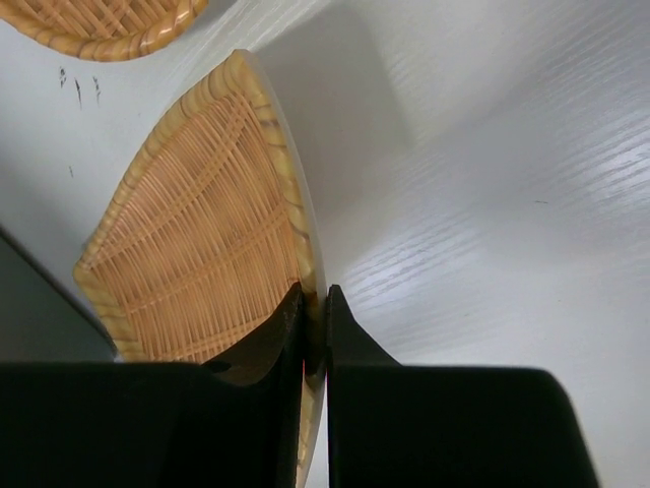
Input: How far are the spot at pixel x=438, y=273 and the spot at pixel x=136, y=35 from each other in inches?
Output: Best guess: 7 in.
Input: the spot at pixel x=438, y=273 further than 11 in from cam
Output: No.
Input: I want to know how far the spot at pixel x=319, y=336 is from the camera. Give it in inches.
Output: That's 4 in.
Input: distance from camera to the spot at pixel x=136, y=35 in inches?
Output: About 7 in from the camera.
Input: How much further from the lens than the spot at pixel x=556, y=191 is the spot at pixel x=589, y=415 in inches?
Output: I'd say 2 in.
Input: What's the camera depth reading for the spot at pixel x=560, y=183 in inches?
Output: Estimated at 6 in.
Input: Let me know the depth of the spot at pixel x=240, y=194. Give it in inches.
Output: Close to 7 in.
